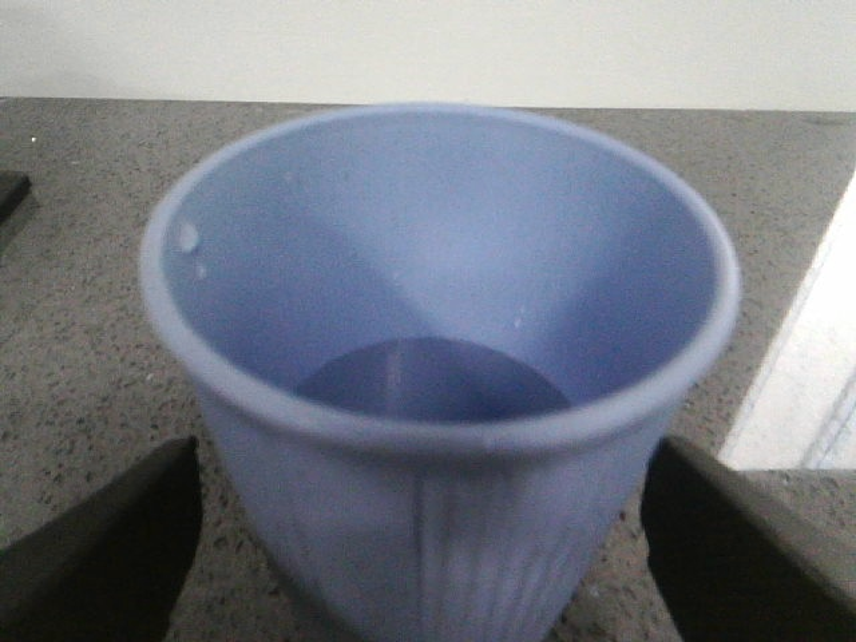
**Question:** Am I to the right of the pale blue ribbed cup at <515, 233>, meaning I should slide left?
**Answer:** No

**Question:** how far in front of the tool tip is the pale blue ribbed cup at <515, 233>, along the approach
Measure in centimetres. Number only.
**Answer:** 3.0

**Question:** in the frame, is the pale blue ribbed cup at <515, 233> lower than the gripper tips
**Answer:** No

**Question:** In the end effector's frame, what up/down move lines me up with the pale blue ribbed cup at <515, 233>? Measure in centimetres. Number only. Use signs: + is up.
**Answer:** 3.9

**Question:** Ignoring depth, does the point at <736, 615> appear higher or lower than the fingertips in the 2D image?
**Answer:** Lower

